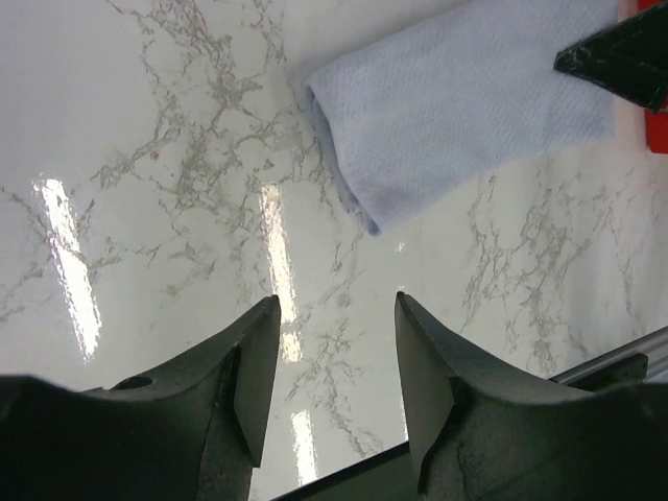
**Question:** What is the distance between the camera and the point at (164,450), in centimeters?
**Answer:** 5.8 cm

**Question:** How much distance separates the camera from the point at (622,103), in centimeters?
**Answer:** 44.0 cm

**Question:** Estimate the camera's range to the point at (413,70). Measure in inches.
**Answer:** 11.7 in

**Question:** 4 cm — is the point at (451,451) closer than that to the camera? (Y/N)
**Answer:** N

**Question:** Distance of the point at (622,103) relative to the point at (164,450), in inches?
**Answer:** 21.3 in

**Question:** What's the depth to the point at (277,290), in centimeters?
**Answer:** 31.4 cm

